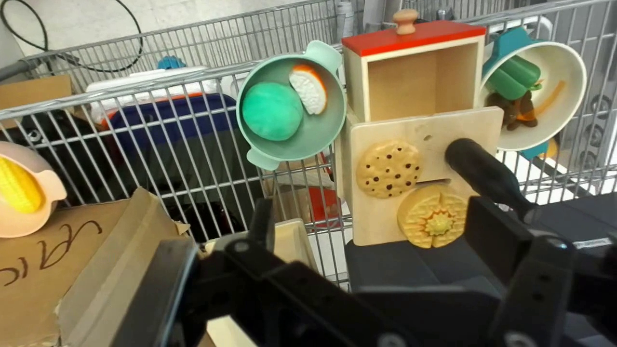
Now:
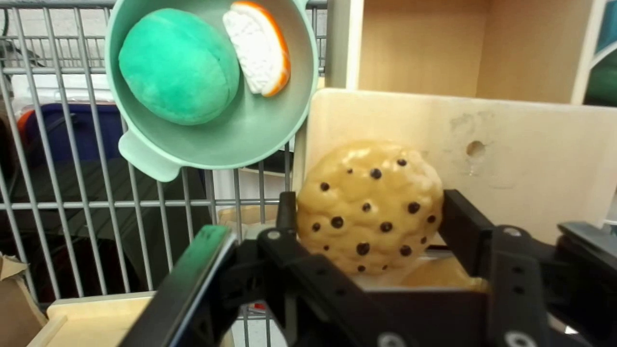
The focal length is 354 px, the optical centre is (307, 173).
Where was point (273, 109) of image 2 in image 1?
[320, 119]
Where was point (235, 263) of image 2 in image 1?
on the gripper
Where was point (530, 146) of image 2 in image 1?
[453, 132]
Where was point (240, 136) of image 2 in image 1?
[303, 135]
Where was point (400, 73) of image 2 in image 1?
[389, 84]
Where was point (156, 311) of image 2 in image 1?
on the gripper
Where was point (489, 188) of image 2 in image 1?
[437, 153]
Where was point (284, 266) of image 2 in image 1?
on the gripper
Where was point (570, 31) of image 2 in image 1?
[469, 72]
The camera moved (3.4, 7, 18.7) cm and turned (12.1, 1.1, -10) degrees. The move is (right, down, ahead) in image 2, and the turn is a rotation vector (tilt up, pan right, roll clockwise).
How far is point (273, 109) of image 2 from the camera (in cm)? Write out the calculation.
In image 1: (320, 119)
Lens distortion: small
With the camera's turn undone = (320, 119) rotated by (-12.1, -1.1, 10) degrees = (316, 196)
Parallax in y = 196 - 109 = 87 px
Pixels from centre = 196 - 173 = 23 px
Depth = (focal length * move down - pixels from centre * move ahead) / parallax = (354 * 7 - 23 * 18.7) / 87 = (2478 - 430.1) / 87 = 2047.9 / 87 = 23.5 cm
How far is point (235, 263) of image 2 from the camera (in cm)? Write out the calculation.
In image 1: it moves with the camera, so can't triangulate
Depth ≈ 11.4 cm
